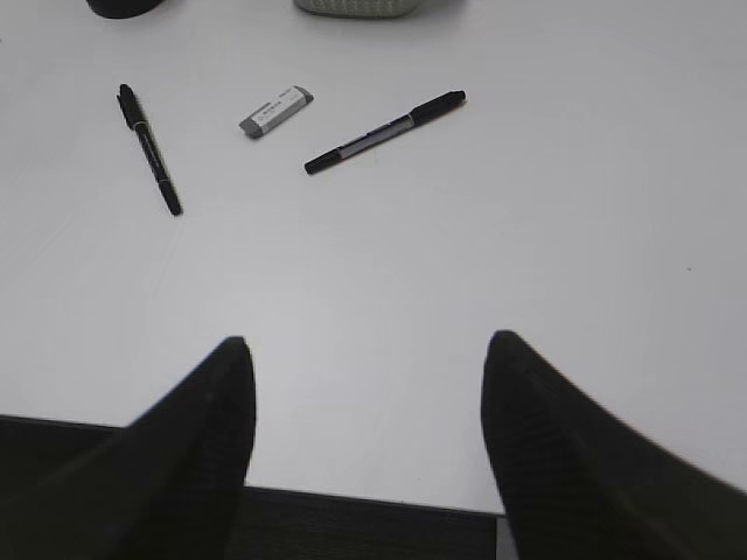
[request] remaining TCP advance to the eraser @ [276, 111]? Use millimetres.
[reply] Estimated 353 millimetres.
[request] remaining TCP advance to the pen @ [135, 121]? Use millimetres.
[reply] Estimated 356 millimetres.
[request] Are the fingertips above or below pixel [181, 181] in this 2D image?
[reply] The fingertips appear below pixel [181, 181] in the 2D image.
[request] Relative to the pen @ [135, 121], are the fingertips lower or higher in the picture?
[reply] The fingertips are lower in the picture.
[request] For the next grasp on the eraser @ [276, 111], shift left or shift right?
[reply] I'd say left.
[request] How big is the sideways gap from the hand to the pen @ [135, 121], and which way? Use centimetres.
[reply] Maybe 17.5 centimetres to the left.
